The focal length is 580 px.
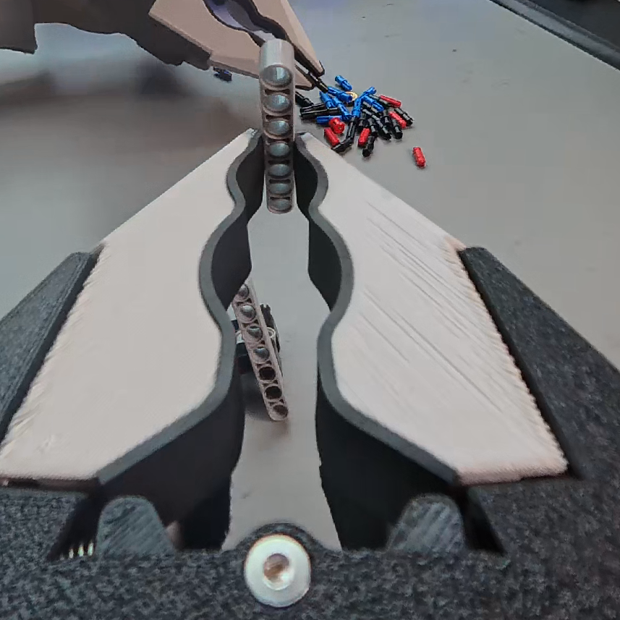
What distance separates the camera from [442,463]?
0.229 ft

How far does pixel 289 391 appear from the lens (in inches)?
8.71

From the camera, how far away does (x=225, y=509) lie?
0.19m

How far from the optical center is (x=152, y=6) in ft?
0.96

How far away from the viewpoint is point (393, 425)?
73mm

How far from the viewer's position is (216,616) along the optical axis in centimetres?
5.5

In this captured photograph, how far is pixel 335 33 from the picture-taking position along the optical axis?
1.444 ft

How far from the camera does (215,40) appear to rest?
30.4 centimetres

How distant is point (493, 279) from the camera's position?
0.09 m
